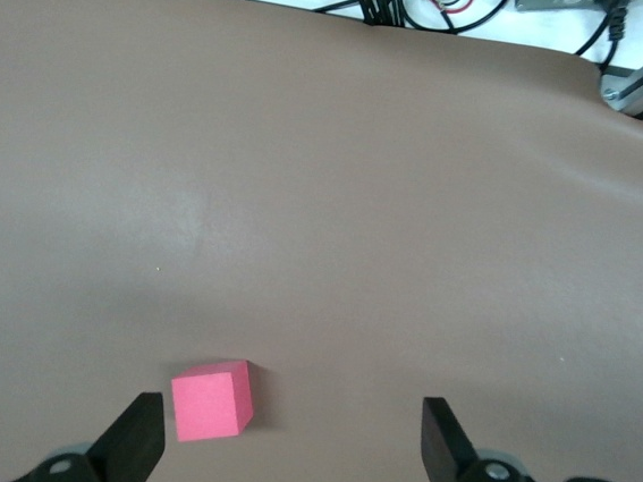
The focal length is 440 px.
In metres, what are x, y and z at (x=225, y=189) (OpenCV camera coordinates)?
(-0.105, -0.055, 0.481)

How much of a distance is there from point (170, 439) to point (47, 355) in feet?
0.556

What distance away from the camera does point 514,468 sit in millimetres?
103

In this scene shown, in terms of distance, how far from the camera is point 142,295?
480 mm

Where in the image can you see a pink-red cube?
(213, 399)

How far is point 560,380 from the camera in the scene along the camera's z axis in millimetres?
434

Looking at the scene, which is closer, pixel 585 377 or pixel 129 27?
pixel 585 377

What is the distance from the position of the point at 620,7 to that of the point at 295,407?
1.701ft

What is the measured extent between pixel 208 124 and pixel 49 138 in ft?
0.618

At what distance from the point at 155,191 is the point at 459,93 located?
0.345 m

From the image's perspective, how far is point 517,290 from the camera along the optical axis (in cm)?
44.5

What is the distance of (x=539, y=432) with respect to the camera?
432 mm

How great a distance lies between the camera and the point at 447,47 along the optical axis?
1.544 feet

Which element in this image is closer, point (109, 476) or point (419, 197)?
point (109, 476)

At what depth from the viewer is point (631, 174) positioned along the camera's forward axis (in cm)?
44.2

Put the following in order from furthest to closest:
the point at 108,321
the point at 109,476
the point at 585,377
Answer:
the point at 108,321, the point at 585,377, the point at 109,476

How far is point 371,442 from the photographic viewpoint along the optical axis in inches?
17.54

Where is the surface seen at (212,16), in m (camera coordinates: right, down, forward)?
(-0.123, -0.252, 0.498)
